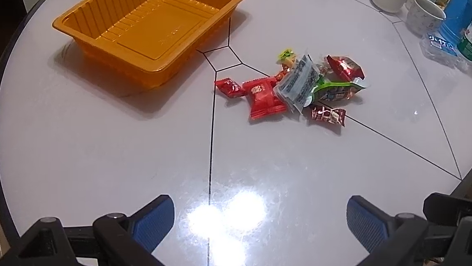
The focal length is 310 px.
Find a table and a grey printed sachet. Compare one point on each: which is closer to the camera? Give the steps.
Table: at (104, 144), depth ≈ 34.1 cm
Grey printed sachet: at (298, 79), depth ≈ 41.1 cm
Comparison: 34.1 < 41.1
Closer to the camera: table
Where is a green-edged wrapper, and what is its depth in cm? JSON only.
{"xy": [336, 89], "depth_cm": 42.4}
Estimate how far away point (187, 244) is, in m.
0.29
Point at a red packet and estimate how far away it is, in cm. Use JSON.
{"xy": [263, 99], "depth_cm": 39.4}
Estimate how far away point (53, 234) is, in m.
0.07
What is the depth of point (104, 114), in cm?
36.6
